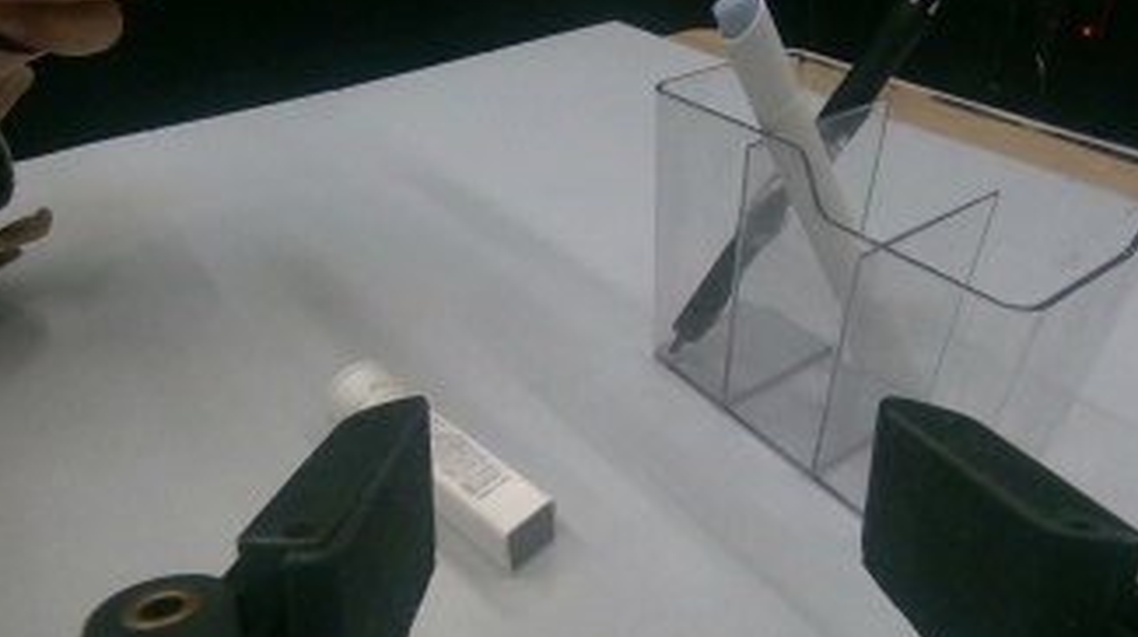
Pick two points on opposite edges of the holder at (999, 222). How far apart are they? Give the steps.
Actual size ≈ 12.8 cm
Edge pixels: (660, 232), (1093, 359)
Apparent size = sqrt((1093 - 660)^2 + (359 - 232)^2) = 451 px
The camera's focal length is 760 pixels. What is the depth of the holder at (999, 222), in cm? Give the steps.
Distance from the camera = focal length * actual size / apparent size = 760 * 12.8 / 451 = 21.6 cm
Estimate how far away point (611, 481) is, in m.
0.24
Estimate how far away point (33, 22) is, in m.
0.23
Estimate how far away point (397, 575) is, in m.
0.08
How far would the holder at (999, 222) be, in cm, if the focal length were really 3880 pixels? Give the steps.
Distance from the camera = focal length * actual size / apparent size = 3880 * 12.8 / 451 = 110.1 cm
